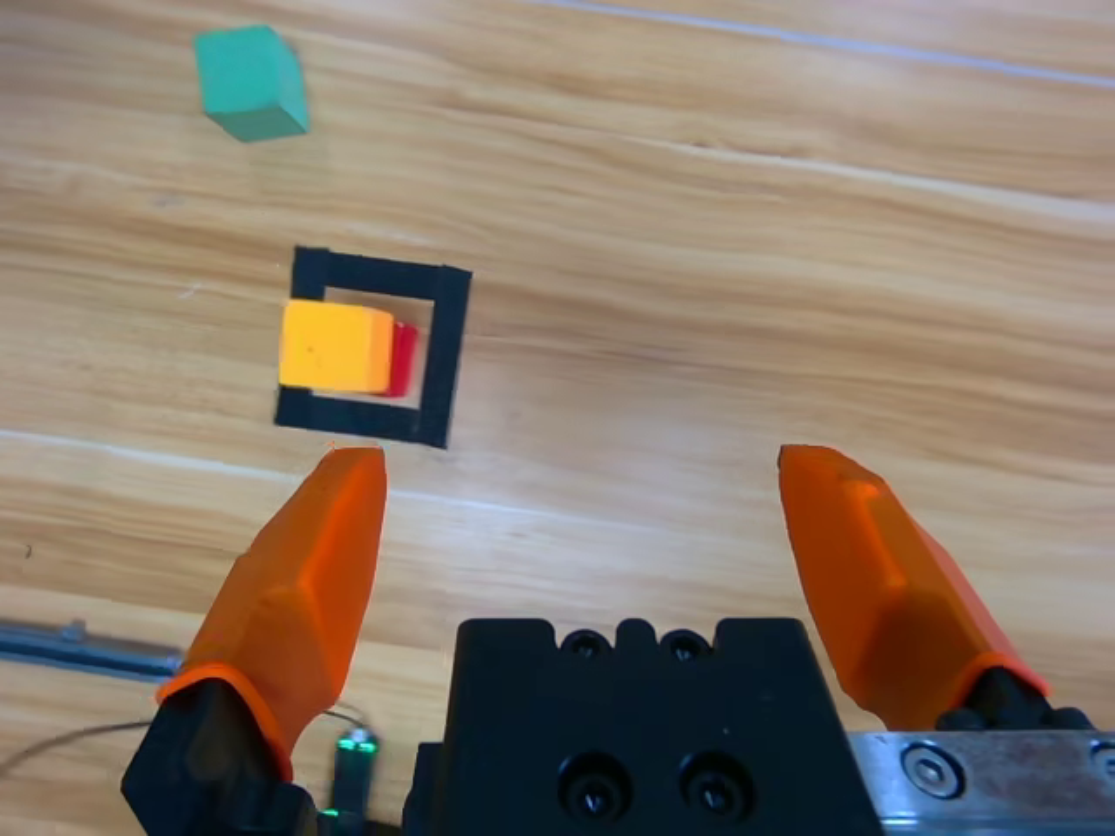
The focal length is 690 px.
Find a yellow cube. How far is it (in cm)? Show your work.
Pixel: (335, 343)
Edge pixels: (283, 342), (390, 352)
Span in the image = √((390 − 283)² + (352 − 342)²) = 107 px
Actual span ≈ 4.9 cm
Distance from the camera = focal length × actual span ÷ span in the image = 690 × 4.9 ÷ 107 = 31.6 cm
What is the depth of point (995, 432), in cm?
38.9
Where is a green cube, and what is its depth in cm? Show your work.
Pixel: (253, 91)
Edge pixels: (200, 90), (300, 76)
Span in the image = √((300 − 200)² + (90 − 76)²) = 101 px
Actual span ≈ 5.1 cm
Distance from the camera = focal length × actual span ÷ span in the image = 690 × 5.1 ÷ 101 = 34.8 cm
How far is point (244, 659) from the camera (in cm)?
8.9
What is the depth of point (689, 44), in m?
0.376
